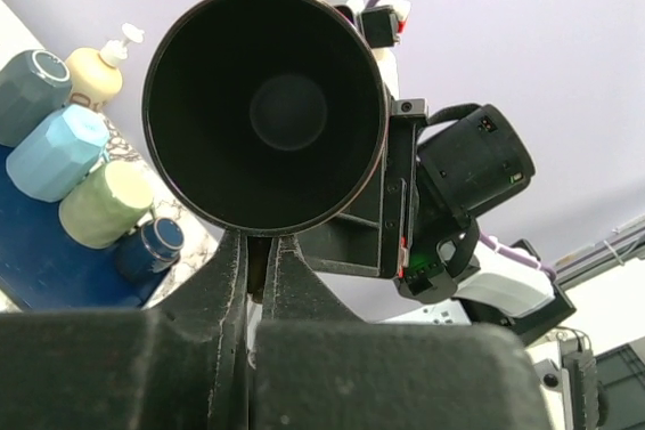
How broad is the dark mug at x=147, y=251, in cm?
~6.4 cm
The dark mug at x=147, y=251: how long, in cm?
~9.5 cm
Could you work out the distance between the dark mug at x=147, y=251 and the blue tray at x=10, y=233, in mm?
~153 mm
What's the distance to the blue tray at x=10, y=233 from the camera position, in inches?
~19.4 in
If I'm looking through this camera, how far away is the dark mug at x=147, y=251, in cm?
~56.1 cm
